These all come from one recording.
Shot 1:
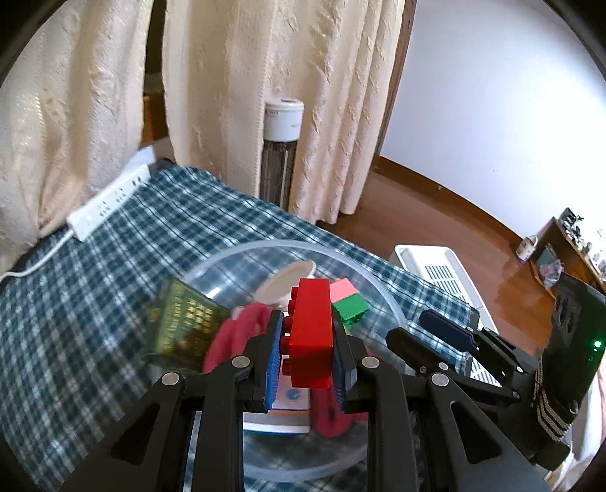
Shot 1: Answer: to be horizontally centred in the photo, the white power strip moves right.
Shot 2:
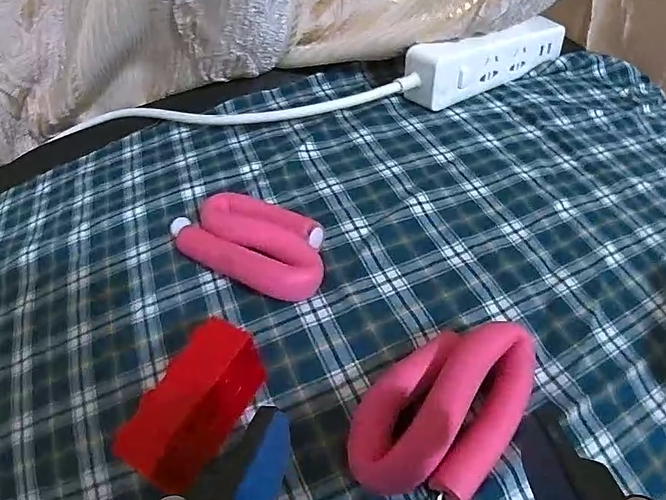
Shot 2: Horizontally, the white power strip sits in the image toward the right.
